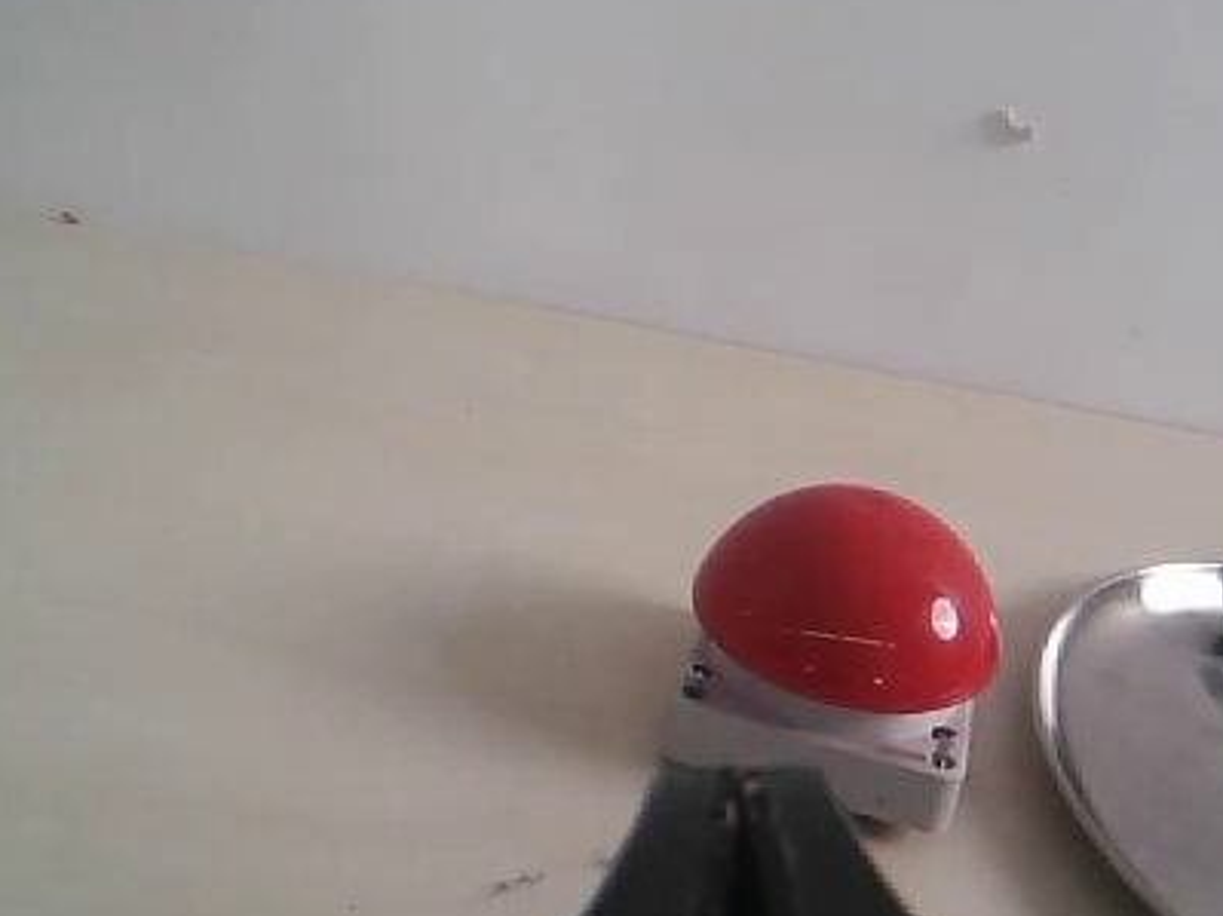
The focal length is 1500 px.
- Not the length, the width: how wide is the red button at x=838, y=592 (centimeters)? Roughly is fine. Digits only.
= 7
